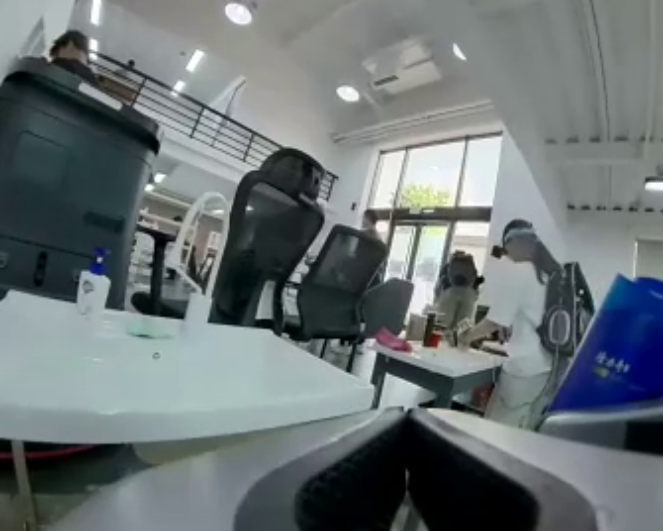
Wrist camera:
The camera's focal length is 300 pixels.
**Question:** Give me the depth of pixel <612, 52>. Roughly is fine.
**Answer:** 120 cm

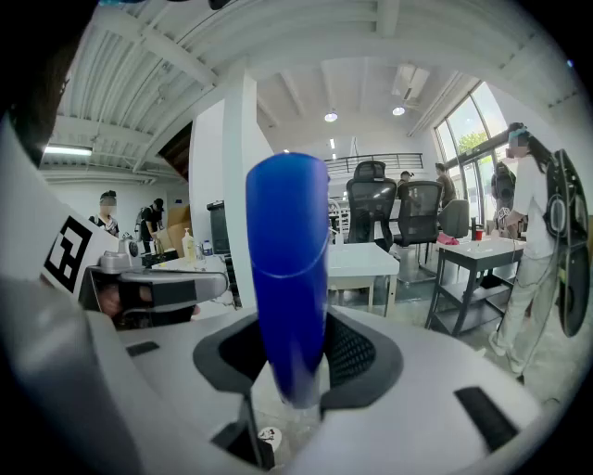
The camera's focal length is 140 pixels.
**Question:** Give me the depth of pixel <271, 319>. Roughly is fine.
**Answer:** 7 cm

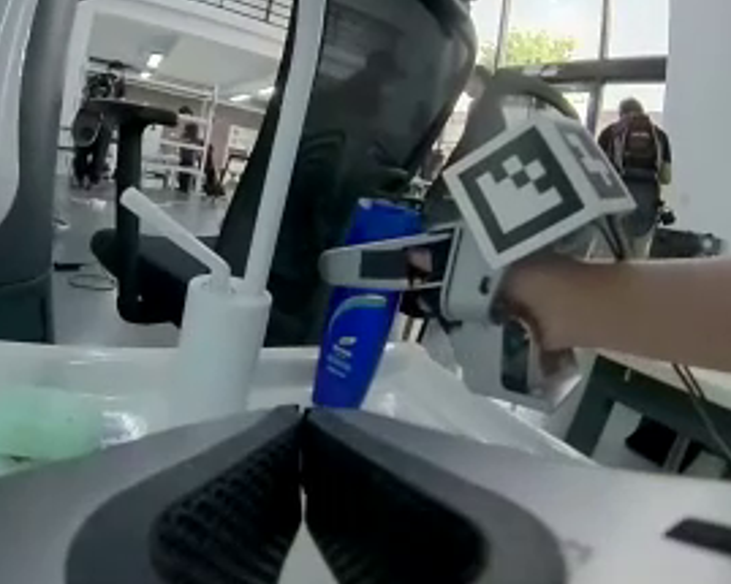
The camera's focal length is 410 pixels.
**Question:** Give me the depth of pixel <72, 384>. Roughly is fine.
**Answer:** 25 cm

